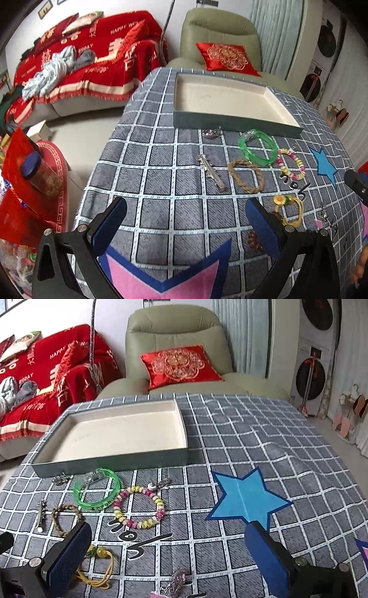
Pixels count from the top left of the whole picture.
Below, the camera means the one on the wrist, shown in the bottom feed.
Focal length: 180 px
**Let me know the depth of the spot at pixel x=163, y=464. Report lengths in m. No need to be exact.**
0.29

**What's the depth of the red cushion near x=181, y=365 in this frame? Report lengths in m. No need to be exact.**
0.98

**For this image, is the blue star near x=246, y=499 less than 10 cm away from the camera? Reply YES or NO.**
NO

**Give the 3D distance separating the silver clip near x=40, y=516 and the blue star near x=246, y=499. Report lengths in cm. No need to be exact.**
31

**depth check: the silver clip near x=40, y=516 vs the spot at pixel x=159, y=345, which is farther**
spot at pixel x=159, y=345

